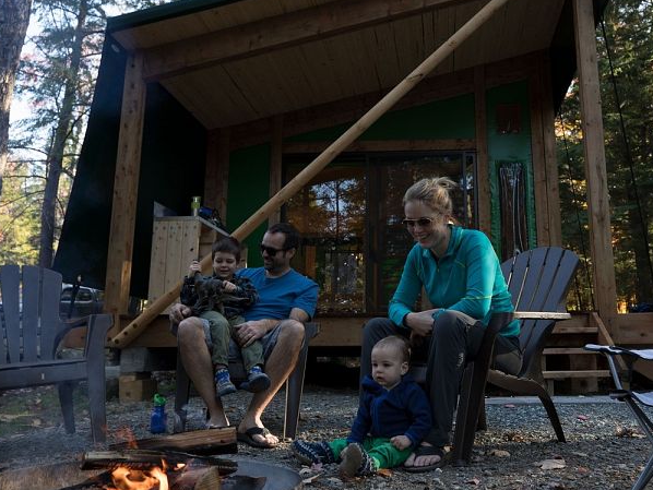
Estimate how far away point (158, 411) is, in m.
3.121
